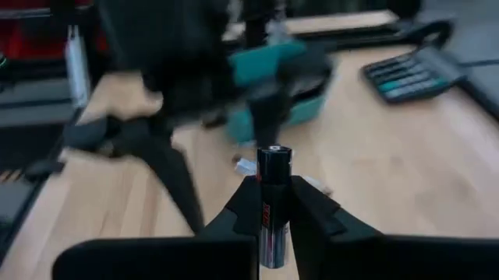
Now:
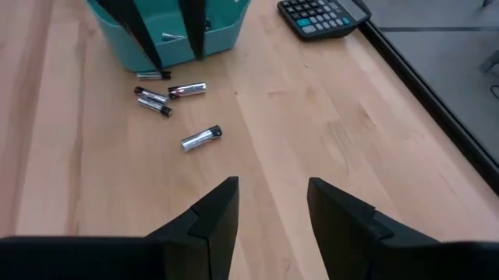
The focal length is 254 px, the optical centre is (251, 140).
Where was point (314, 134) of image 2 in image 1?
[402, 206]
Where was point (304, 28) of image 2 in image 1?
[388, 92]
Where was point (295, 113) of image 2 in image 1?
[381, 182]
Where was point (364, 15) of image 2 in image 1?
[459, 74]
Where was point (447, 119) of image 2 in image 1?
out of view
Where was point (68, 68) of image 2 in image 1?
[185, 138]
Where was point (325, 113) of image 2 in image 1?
[415, 183]
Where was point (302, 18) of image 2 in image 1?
[385, 82]
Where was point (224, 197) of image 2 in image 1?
on the gripper
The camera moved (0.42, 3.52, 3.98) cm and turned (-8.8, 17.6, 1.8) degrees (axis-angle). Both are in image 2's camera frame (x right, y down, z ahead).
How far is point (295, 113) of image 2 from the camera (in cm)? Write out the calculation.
Same point in image 1: (381, 182)
Lens distortion: small
Corrected for the turn = (381, 182) rotated by (8.8, -17.6, -1.8) degrees = (293, 138)
Shift in y = 138 - 113 = 25 px
Pixels from centre = 138 - 140 = -2 px
Depth = (focal length * move down - pixels from centre * move ahead) / shift = (254 * 3.52 - (-2) * 3.98) / 25 = (894.08 - (-7.96)) / 25 = 902.04 / 25 = 36.1 cm
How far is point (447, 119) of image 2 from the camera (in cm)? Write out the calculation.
Same point in image 1: out of view, so can't triangulate
Estimated depth ≈ 38.4 cm
